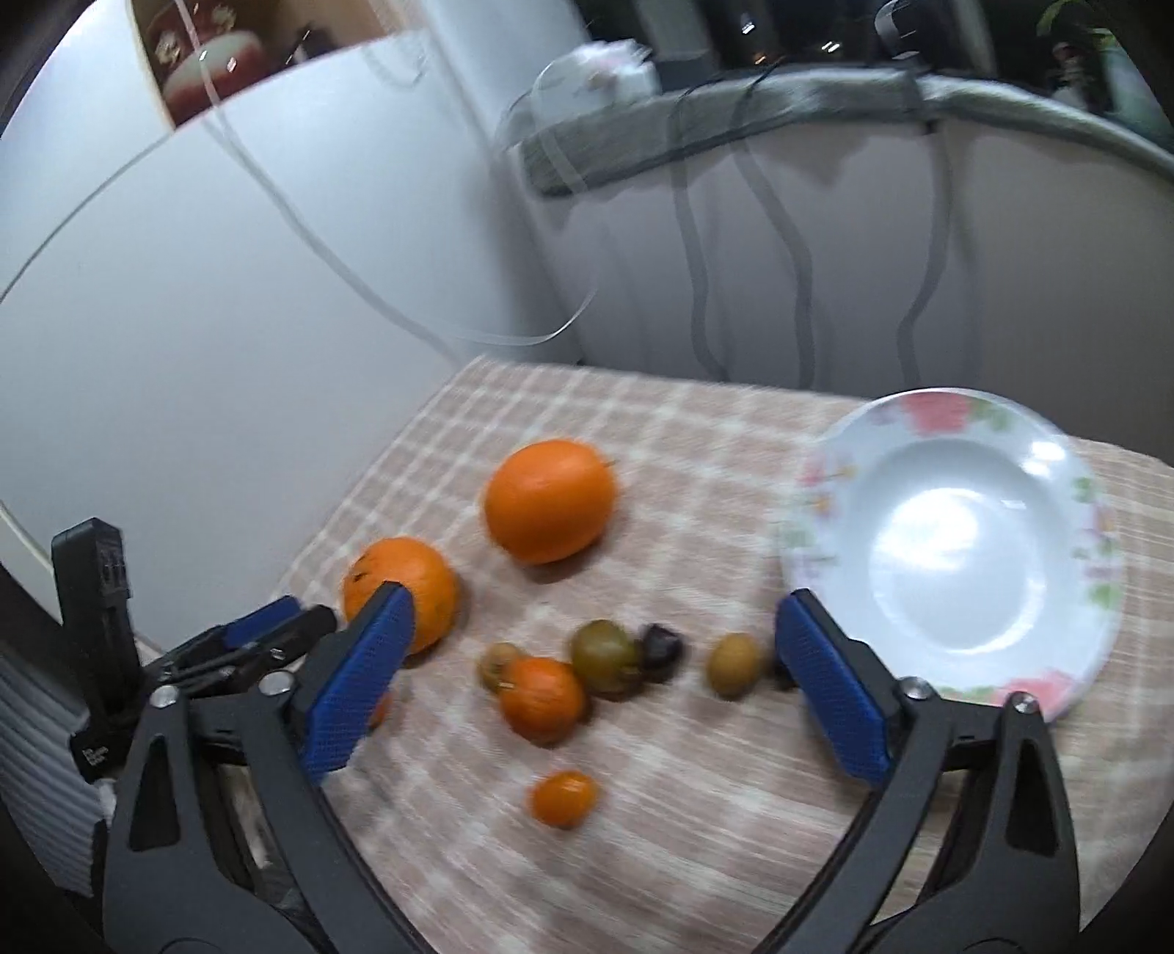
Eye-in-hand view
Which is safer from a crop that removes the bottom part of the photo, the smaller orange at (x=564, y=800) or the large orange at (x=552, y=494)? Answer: The large orange.
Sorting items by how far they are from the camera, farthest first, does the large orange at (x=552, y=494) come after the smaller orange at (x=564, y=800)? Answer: No.
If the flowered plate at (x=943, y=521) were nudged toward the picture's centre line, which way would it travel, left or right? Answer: Left.
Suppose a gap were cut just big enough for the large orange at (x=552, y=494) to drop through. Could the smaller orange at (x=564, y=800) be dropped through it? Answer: Yes.
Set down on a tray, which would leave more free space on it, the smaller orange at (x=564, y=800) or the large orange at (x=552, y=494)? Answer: The smaller orange.
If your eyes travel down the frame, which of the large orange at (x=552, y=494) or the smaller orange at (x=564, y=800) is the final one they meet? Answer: The smaller orange.
